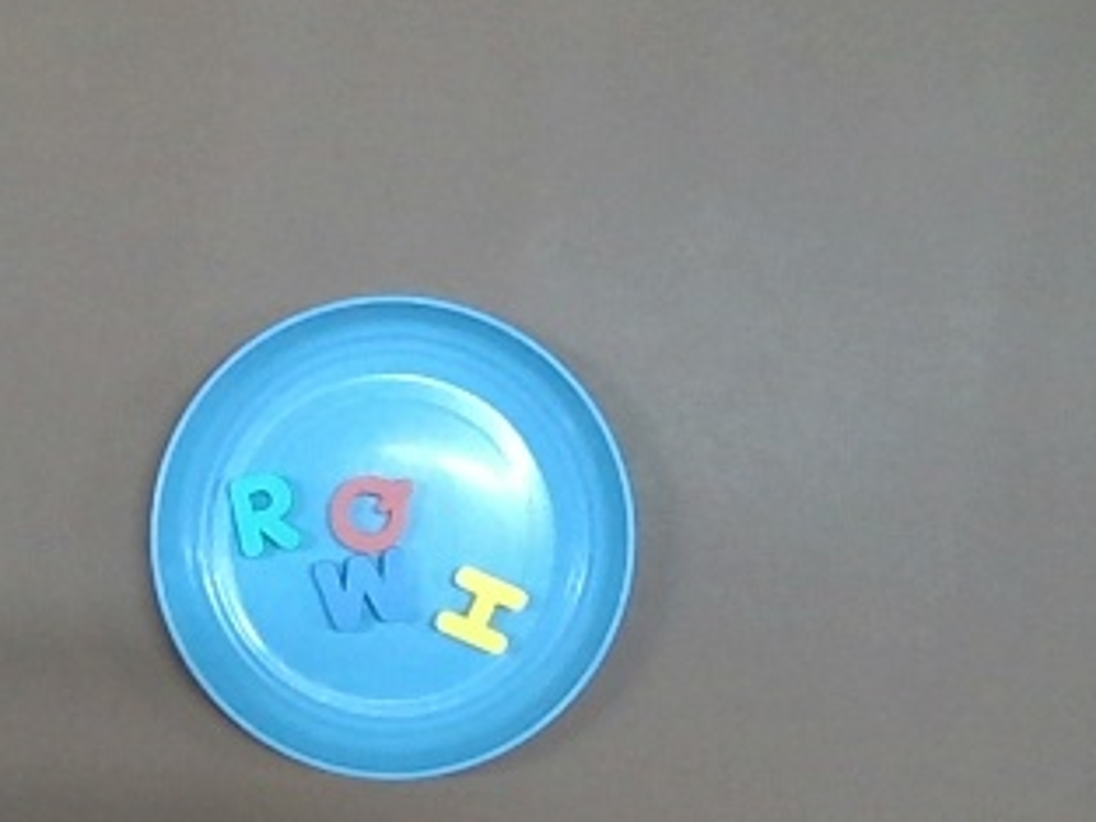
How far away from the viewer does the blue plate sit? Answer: 56.8 cm
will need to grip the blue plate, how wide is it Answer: 19.6 cm
